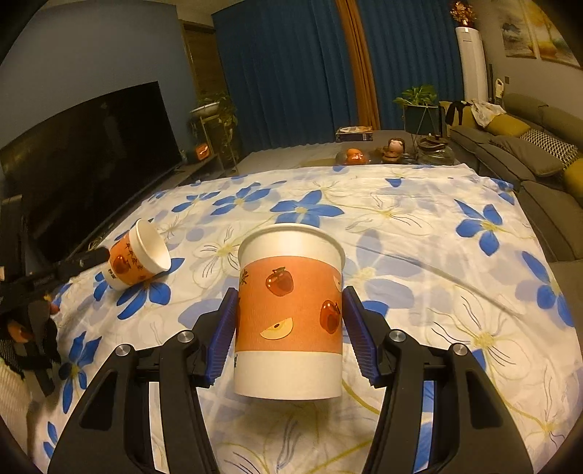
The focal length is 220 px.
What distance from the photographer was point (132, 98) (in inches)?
44.36

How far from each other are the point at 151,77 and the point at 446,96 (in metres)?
3.364

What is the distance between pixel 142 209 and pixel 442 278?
593 mm

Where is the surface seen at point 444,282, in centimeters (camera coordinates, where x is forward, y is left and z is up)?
(16.0, -13.4, -3.8)

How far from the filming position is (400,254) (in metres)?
0.199

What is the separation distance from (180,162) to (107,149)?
74.8 cm

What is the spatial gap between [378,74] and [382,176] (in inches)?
109.68

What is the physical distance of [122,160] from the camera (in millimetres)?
1199

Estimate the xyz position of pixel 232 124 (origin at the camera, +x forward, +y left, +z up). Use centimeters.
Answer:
(202.0, 57.9, 114.9)

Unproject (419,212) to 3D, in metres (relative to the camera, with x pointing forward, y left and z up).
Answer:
(0.242, -0.158, 0.032)

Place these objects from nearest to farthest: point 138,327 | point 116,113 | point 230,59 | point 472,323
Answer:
point 472,323
point 138,327
point 116,113
point 230,59

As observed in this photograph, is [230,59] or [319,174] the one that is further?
[230,59]

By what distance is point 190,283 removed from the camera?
8.85 inches

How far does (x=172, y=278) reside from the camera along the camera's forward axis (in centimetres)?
23.9

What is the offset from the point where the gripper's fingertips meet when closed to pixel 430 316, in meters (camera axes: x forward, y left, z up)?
(0.012, -0.106, -0.023)

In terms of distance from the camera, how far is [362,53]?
6.457ft

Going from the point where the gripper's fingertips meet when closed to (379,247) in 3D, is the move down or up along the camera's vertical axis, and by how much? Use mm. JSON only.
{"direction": "up", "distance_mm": 28}

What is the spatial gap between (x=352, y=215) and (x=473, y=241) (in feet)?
0.490

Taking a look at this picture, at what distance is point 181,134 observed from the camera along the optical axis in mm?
1870

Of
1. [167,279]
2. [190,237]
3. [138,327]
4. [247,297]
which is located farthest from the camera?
[190,237]

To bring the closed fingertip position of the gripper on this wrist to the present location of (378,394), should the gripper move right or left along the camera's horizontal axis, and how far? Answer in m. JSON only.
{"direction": "right", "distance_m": 0.054}

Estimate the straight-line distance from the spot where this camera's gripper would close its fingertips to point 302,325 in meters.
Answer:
0.043

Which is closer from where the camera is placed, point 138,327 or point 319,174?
point 138,327

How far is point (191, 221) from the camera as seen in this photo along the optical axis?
34.4 centimetres

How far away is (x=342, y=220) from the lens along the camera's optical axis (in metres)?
0.261

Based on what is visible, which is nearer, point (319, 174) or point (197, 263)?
point (197, 263)

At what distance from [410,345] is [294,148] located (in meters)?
3.116
